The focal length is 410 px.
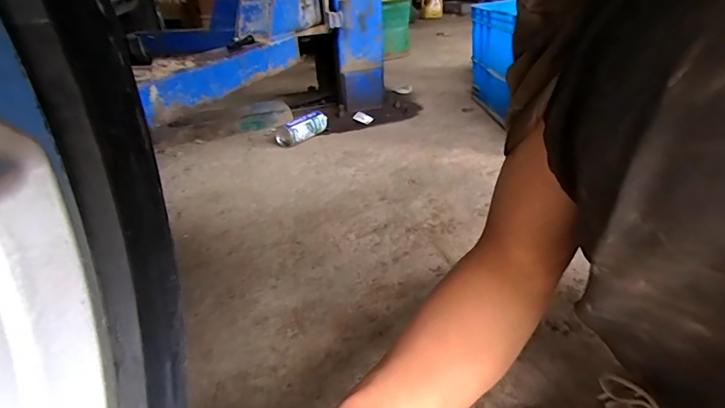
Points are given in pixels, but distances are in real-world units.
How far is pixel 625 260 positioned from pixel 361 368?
0.400m

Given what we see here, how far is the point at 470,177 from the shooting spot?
0.900 metres

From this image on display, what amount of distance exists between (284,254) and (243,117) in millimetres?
838

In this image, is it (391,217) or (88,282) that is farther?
(391,217)

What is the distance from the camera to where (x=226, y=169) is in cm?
106.8

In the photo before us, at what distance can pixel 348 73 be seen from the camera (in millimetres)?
1369

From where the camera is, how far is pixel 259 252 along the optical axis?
716 mm

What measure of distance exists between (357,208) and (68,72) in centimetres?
71.6

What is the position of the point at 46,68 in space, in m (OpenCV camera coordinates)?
(-0.090, -0.039, 0.117)

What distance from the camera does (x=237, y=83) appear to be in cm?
92.4

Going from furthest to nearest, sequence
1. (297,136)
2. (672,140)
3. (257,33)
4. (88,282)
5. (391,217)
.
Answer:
(297,136)
(257,33)
(391,217)
(88,282)
(672,140)

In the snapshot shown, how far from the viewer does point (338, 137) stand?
125.2 centimetres

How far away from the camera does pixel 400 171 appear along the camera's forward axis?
97.3cm

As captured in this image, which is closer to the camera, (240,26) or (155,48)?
(240,26)

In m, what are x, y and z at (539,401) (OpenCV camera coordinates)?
(0.189, 0.210, 0.437)

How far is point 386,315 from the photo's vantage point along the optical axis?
55.9cm

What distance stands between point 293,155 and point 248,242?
1.444 ft

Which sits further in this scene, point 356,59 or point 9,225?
point 356,59

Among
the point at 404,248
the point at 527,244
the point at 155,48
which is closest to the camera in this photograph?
the point at 527,244

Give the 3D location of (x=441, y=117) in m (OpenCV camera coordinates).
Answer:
(0.261, -0.287, 1.360)

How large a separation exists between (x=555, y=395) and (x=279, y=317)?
1.154 ft

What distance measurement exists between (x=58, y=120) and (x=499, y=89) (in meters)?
1.329

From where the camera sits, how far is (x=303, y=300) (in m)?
0.597
